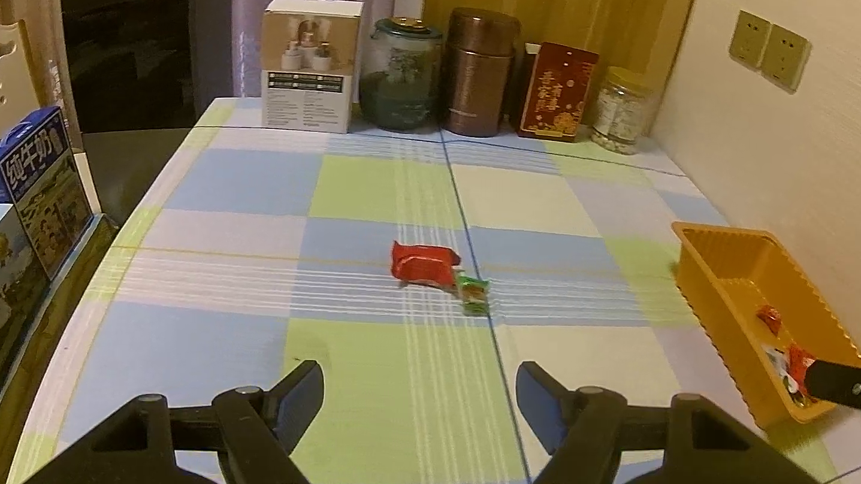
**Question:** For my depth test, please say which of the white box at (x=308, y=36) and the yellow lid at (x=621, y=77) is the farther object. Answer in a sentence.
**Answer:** Comparing the white box at (x=308, y=36) with the yellow lid at (x=621, y=77), the object at greater depth is the yellow lid.

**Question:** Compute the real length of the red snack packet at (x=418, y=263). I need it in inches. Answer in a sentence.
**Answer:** A ruler laid along the red snack packet at (x=418, y=263) would read about 2.2 in.

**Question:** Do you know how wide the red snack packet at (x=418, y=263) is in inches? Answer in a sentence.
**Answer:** The width across the red snack packet at (x=418, y=263) works out to 1.4 in.

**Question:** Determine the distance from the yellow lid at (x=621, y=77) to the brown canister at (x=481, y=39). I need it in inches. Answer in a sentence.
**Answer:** A straight line from the yellow lid at (x=621, y=77) to the brown canister at (x=481, y=39) would be 10.4 in long.

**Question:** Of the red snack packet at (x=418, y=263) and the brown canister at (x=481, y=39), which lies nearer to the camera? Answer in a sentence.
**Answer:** Comparing the red snack packet at (x=418, y=263) and the brown canister at (x=481, y=39), the smaller distance from the camera belongs to the red snack packet.

